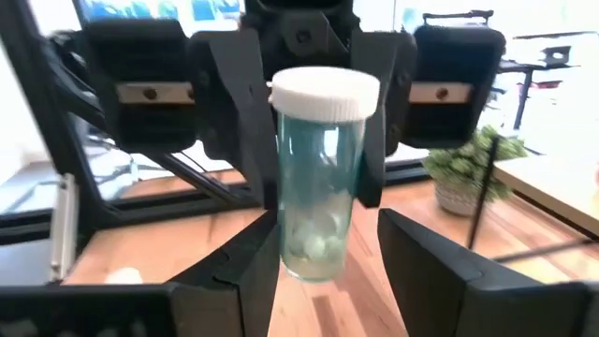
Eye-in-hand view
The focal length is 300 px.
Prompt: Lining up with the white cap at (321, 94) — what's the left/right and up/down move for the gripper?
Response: 0.7 cm to the left, 4.7 cm up

